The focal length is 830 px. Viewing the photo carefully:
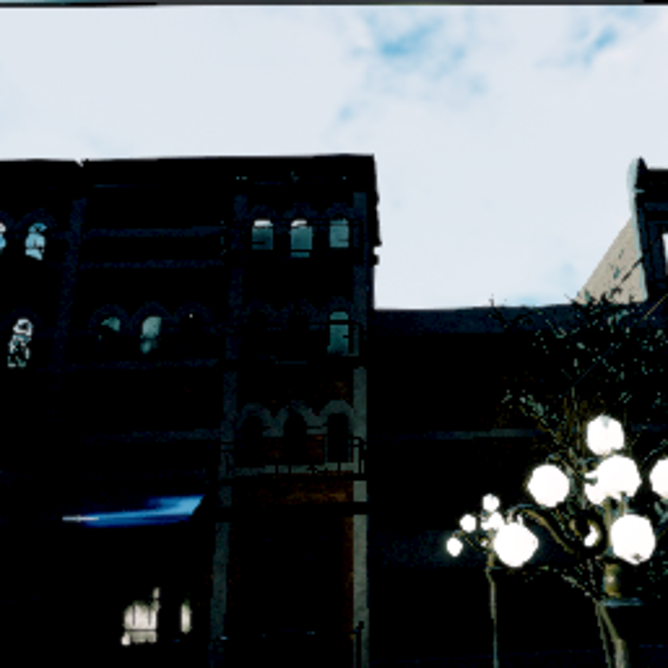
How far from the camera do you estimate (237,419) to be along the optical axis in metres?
20.3

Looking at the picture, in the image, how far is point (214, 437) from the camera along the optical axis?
20.3 m

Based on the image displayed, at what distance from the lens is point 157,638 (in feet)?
64.2

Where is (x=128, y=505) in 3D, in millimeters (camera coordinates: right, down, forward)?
(-4080, 3376, 18876)

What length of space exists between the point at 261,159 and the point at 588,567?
1266 cm

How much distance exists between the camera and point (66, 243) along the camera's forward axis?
71.5 feet

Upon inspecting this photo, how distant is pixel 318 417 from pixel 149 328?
4707mm

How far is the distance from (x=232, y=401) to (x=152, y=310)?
3.07 m

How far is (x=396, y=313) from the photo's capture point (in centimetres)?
2284

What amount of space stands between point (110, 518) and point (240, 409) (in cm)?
368

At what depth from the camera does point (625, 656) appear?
5.00 m

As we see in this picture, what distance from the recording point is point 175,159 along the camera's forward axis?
851 inches

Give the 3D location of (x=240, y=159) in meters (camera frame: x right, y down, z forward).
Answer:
(-2.29, -4.57, 21.48)

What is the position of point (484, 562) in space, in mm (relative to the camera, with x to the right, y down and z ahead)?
(3860, 5497, 21225)

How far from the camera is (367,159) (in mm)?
21321

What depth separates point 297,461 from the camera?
2017cm
